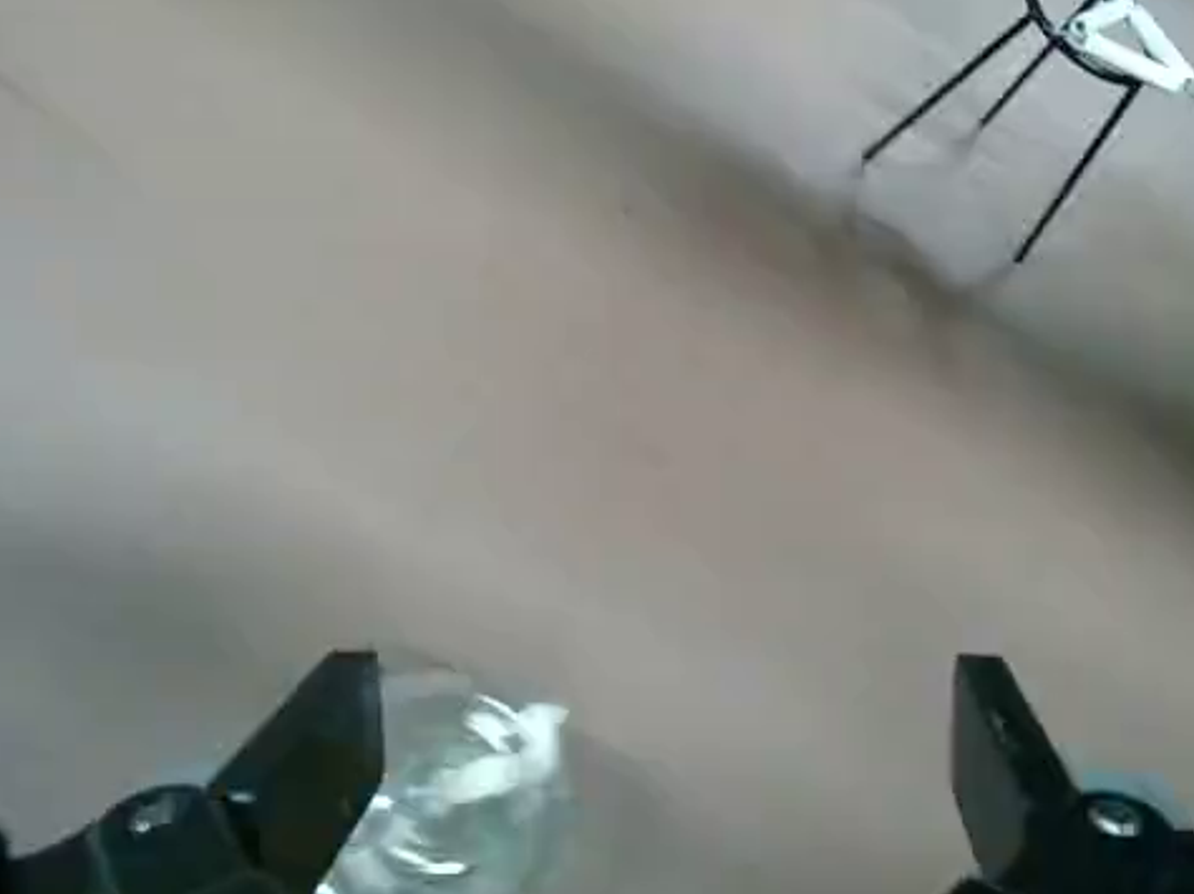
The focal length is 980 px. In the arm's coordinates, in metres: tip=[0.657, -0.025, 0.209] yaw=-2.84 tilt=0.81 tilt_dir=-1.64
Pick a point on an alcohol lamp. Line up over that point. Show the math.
Alcohol lamp: at (457, 794)
Going straight down, the gripper lands at: (478, 852)
Gap right in the picture: about -0.010 m
Gap up in the picture: about 0.017 m
Picture right, in the arm's axes = (cos(yaw), sin(yaw)) = (cos(-2.84), sin(-2.84)) = (-0.955, -0.297)
Picture up, in the arm's axes = (-sin(yaw), cos(yaw)) = (0.297, -0.955)
Move = gap right * picture right + gap up * picture up = -0.010 * (-0.955, -0.297) + 0.017 * (0.297, -0.955) = (0.015, -0.013) m
Target = tip + move = (0.657, -0.025) + (0.015, -0.013) = (0.672, -0.038) m
Length of the move = sqrt(0.015^2 + (-0.013)^2) = 0.01985 m
Lined up before moving (within 0.02 m)? 0.01985 < 0.02, so yes
